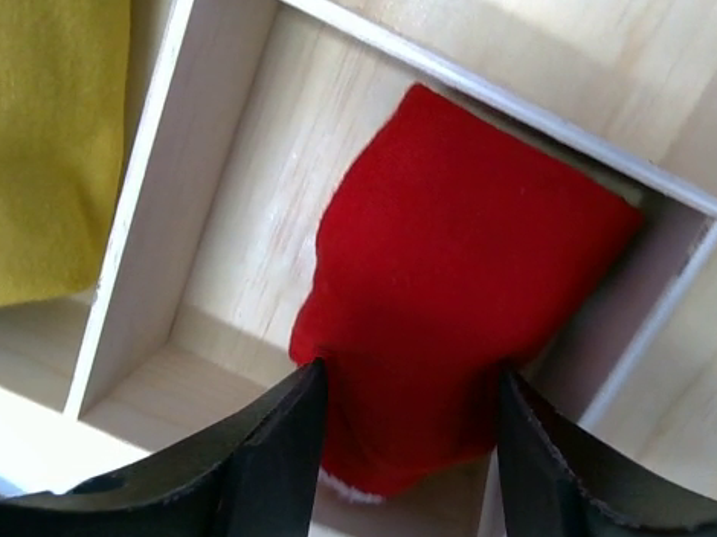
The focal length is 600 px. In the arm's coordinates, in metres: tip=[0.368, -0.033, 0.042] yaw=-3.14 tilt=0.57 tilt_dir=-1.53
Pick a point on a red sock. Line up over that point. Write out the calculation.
Red sock: pixel (462, 243)
Spot straight below the gripper: (411, 379)
Error right in the picture ~ 0.012 m
Error up in the picture ~ 0.037 m
Picture right, in the arm's axes = (cos(yaw), sin(yaw)) = (cos(-3.14), sin(-3.14)) = (-1.000, -0.002)
Picture up, in the arm's axes = (-sin(yaw), cos(yaw)) = (0.002, -1.000)
Move = error right * picture right + error up * picture up = 0.012 * (-1.000, -0.002) + 0.037 * (0.002, -1.000) = (-0.012, -0.037) m
New position = tip + move = (0.368, -0.033) + (-0.012, -0.037) = (0.356, -0.070) m
Distance to move = sqrt((-0.012)**2 + (-0.037)**2) = 0.039 m
Lined up to begin with (within 0.02 m)? 0.039 >= 0.02, so no
